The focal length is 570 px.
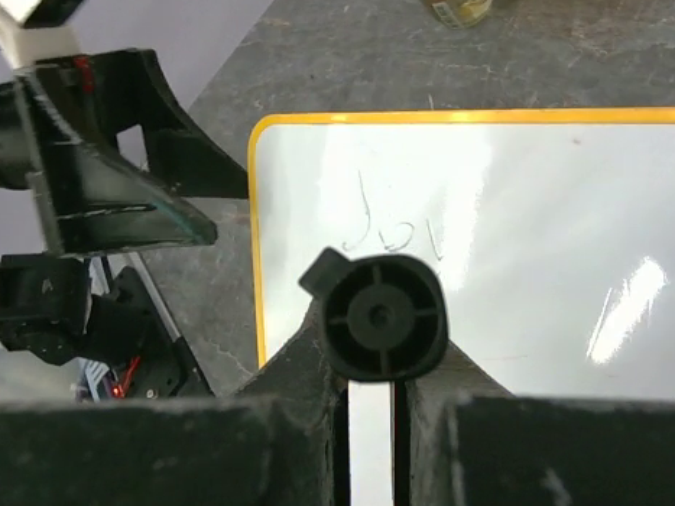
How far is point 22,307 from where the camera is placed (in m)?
0.503

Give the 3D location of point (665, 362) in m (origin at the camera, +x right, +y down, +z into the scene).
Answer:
(0.116, 0.039, 0.193)

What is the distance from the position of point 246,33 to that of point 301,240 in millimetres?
548

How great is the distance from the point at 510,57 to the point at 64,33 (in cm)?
33.4

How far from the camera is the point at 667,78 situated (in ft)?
1.214

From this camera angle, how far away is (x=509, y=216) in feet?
0.749

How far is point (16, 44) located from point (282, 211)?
165mm

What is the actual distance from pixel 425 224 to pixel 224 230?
0.384 metres

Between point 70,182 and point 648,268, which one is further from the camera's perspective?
point 70,182

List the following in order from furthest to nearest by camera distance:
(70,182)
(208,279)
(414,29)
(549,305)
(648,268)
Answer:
(208,279)
(414,29)
(70,182)
(549,305)
(648,268)

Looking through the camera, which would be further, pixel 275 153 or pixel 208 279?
pixel 208 279

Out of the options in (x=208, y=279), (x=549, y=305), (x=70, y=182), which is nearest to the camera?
(x=549, y=305)

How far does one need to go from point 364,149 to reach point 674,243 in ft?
0.485

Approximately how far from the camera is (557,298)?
22.1 cm

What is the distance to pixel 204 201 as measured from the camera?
25.68 inches

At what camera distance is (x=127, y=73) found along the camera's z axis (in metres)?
0.373

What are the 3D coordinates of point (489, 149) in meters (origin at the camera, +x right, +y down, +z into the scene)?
(0.064, -0.043, 0.231)

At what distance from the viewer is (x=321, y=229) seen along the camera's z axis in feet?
1.021

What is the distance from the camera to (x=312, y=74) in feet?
2.039

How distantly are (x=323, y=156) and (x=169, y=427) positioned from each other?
0.273 metres

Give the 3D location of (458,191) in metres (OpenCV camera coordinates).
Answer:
(0.053, -0.027, 0.244)

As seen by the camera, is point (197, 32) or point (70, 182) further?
point (197, 32)

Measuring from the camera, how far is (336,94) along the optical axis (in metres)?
0.584
